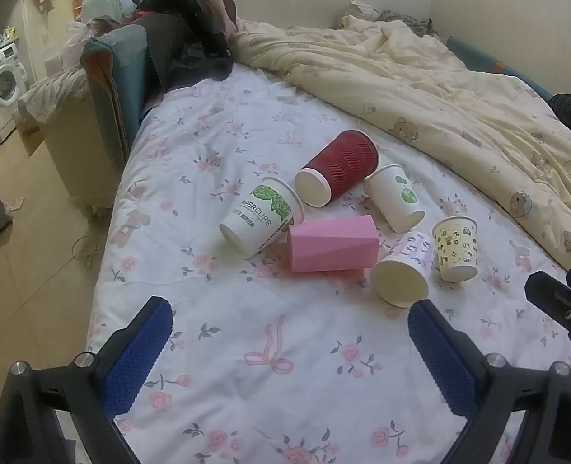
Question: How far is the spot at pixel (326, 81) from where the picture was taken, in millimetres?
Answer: 607 mm or so.

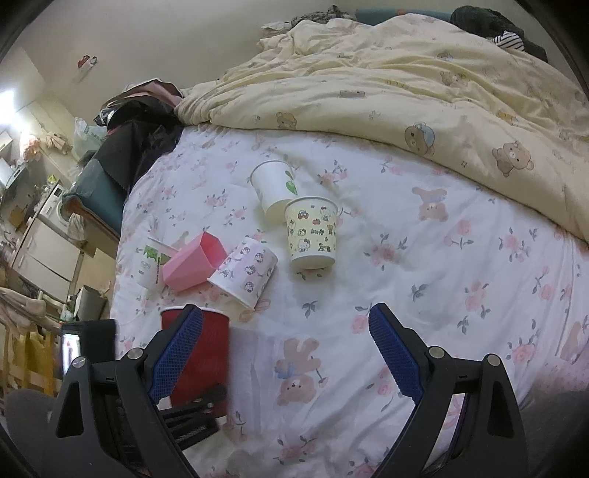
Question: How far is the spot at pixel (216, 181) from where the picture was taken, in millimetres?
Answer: 478 mm or so.

